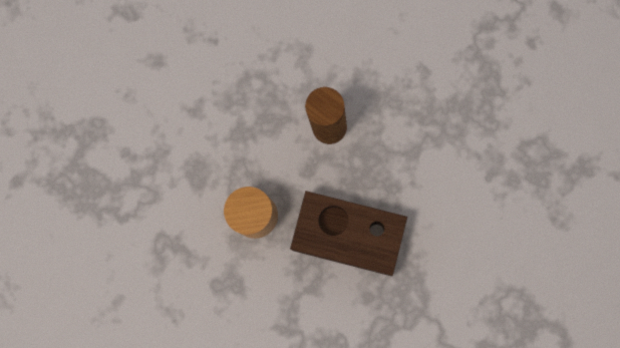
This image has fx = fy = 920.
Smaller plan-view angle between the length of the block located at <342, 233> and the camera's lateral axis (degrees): 15°
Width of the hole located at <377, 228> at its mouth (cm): 1.1 centimetres
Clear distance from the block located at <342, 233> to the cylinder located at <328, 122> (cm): 4.1 centimetres
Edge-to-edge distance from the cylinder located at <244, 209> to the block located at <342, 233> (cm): 1.7 centimetres
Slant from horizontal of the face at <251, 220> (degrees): 0°
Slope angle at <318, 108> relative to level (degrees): 0°
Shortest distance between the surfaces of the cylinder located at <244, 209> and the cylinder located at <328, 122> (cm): 5.6 centimetres
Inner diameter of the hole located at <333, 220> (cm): 2.1 centimetres
